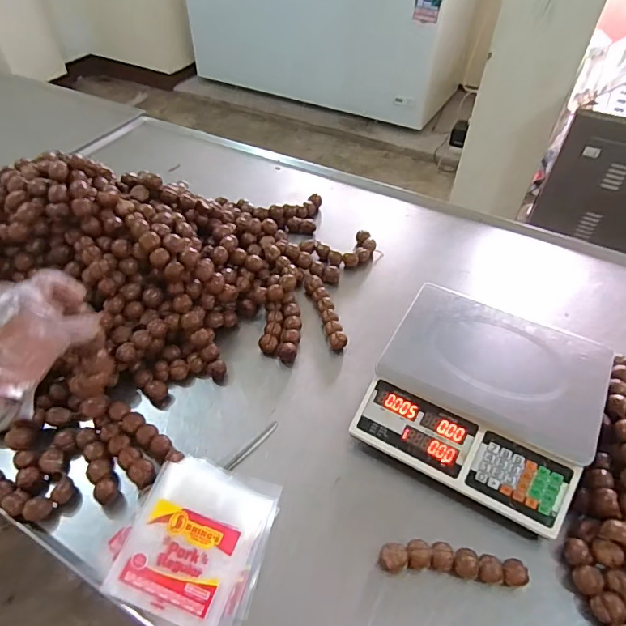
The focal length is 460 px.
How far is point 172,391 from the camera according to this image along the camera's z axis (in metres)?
0.83

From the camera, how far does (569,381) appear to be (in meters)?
0.74

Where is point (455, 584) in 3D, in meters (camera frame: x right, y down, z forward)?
(0.195, 0.373, 0.634)

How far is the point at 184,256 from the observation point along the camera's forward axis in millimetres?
829

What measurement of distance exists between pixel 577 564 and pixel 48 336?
735 millimetres

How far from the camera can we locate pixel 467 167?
215.5 cm

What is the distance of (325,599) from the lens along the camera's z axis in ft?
2.03

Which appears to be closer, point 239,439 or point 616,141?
point 239,439

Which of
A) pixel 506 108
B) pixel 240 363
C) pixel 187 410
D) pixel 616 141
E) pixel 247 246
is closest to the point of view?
pixel 187 410

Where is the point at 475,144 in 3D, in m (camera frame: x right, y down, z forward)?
(0.720, -0.746, 2.081)

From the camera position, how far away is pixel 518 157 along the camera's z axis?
199.4 centimetres

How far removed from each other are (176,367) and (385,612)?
1.667 ft

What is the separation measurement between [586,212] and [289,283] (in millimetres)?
1513

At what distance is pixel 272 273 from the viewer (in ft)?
3.29

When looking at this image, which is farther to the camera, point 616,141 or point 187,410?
point 616,141

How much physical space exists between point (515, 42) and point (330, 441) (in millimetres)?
1757

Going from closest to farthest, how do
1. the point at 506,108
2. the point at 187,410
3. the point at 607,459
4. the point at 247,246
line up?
the point at 607,459, the point at 187,410, the point at 247,246, the point at 506,108

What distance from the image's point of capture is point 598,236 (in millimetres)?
1909

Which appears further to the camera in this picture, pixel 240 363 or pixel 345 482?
pixel 240 363

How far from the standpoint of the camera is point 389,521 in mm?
680

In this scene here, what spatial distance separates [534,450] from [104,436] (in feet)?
2.17

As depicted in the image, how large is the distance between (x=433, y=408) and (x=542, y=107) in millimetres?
1653

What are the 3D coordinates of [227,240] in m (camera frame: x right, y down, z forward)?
(-0.178, -0.150, 0.959)
